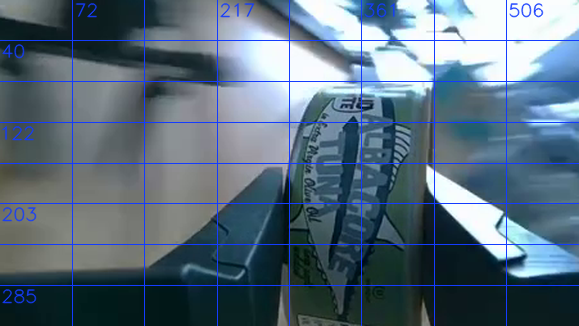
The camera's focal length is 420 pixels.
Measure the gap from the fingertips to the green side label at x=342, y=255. Roughly 0.029 m.
